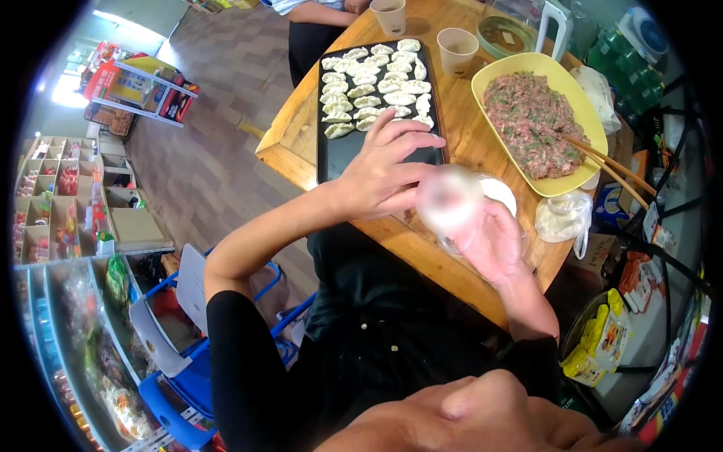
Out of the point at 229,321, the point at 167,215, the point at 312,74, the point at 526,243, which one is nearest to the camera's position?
the point at 229,321

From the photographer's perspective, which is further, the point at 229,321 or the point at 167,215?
the point at 167,215

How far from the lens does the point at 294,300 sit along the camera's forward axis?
3.885 feet

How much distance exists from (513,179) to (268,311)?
4.550 ft

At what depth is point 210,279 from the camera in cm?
27.1

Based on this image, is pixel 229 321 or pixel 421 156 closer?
pixel 229 321

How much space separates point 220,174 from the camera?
4.204 feet

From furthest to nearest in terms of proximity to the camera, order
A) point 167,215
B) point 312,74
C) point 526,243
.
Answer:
point 167,215
point 312,74
point 526,243

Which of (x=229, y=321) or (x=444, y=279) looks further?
(x=444, y=279)

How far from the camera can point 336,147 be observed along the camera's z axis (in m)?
0.415

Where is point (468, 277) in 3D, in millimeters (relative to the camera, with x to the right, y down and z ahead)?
(177, 83, 373)

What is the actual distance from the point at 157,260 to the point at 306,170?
167.1cm

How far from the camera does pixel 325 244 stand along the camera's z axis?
43.6cm

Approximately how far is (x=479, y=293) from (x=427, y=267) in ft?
0.364

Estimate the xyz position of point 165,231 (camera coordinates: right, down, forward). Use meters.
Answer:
(-1.715, 0.012, 1.414)

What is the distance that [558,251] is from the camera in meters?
0.326

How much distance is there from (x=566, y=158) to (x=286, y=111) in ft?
1.797

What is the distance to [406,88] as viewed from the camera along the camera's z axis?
36.2 cm

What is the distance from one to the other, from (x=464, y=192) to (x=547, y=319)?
0.263 meters

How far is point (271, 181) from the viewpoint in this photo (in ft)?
3.788

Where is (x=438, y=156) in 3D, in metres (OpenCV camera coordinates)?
(0.121, -0.124, 0.364)

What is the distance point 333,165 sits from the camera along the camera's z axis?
0.415 m

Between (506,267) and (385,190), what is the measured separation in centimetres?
17.6
